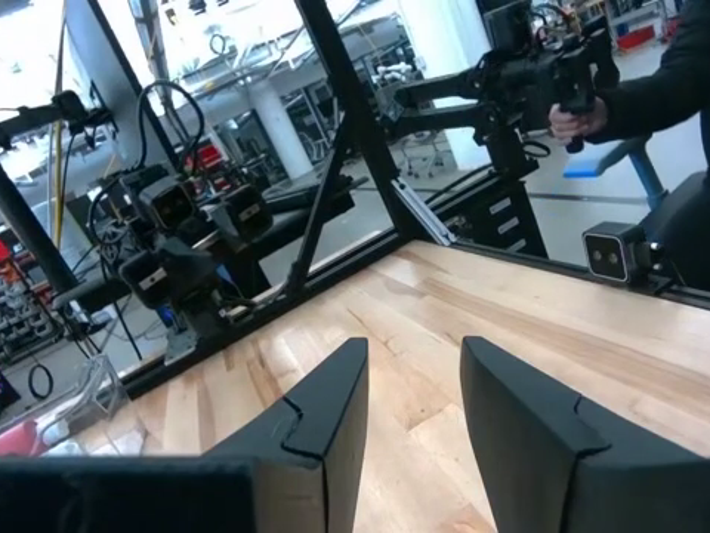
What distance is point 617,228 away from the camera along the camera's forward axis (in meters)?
0.409

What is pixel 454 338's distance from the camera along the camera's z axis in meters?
0.474

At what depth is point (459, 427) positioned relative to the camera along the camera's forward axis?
353mm

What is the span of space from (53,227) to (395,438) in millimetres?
1068

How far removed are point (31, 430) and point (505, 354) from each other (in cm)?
62.9

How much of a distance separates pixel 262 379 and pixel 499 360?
533 mm

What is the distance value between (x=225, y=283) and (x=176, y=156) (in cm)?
27.2

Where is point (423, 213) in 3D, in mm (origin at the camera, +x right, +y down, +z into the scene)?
(111, -85, 771)

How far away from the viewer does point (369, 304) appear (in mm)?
656

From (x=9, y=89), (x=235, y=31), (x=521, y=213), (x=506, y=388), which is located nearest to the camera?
(x=506, y=388)

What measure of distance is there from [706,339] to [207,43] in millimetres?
5026

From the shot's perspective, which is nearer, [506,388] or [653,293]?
[506,388]

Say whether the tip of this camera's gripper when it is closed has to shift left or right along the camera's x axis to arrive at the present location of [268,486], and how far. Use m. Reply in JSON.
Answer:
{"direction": "left", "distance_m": 0.021}

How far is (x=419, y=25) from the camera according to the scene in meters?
3.463

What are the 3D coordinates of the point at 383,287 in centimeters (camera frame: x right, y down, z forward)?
(4.2, 3.1, 68.5)

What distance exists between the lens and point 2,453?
53.4cm

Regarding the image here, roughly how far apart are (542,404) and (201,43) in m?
5.170

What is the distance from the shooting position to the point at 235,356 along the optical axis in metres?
0.703

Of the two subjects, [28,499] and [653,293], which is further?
[653,293]

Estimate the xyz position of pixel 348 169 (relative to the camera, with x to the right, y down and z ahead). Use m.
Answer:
(-0.011, -0.170, 0.847)

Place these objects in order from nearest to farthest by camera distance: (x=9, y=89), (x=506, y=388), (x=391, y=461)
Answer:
(x=506, y=388) < (x=391, y=461) < (x=9, y=89)

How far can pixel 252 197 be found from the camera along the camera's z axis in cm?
61.4

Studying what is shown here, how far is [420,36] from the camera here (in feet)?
11.418

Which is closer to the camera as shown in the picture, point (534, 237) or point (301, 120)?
point (534, 237)

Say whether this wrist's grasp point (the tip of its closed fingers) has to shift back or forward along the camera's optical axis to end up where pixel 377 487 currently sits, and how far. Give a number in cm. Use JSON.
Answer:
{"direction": "forward", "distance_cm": 22.7}

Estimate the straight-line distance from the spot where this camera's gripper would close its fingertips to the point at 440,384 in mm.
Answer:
322

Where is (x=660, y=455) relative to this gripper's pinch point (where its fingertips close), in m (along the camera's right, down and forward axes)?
(0.023, 0.003, -0.052)
